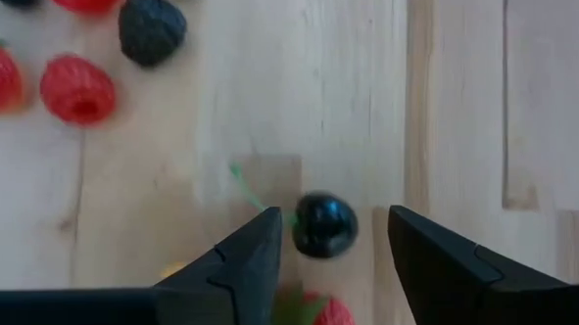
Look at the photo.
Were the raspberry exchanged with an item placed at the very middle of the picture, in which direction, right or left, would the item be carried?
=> left
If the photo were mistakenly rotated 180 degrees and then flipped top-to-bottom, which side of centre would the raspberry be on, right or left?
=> right
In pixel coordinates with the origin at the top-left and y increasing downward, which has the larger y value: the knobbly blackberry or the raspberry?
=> the raspberry
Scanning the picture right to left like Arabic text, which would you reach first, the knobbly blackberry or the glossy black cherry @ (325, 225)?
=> the glossy black cherry
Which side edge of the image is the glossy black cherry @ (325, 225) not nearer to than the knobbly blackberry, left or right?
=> left
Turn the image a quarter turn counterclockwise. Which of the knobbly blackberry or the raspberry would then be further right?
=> the raspberry
